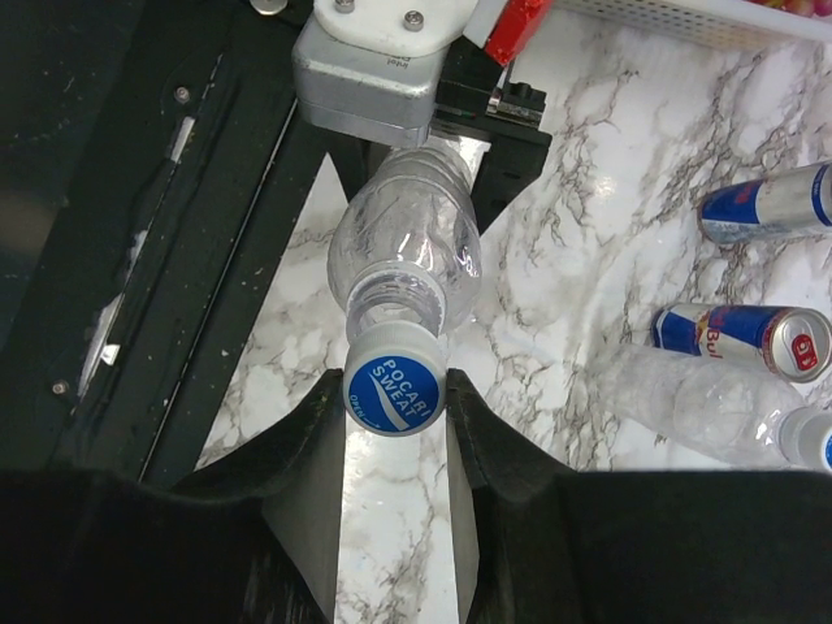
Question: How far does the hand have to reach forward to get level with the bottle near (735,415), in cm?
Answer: Looks like 6.4 cm.

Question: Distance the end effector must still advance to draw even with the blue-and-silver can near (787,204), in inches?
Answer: 8.7 in forward.

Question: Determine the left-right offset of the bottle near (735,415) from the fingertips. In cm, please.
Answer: Best guess: 19.3 cm right.

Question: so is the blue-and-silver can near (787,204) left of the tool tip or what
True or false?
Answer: False

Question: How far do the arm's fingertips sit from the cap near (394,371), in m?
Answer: 0.017 m in a straight line.

